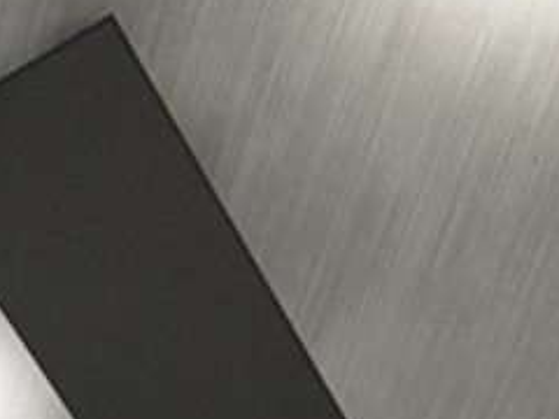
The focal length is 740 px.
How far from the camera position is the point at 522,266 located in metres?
0.257

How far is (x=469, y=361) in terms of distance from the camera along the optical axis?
0.859ft

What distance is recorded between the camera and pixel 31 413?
230mm

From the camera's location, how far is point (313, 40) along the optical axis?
223mm

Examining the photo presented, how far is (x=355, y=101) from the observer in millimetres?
230

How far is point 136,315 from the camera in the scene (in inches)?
6.39

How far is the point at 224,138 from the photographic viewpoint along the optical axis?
223 millimetres

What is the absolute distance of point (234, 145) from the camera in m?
0.225
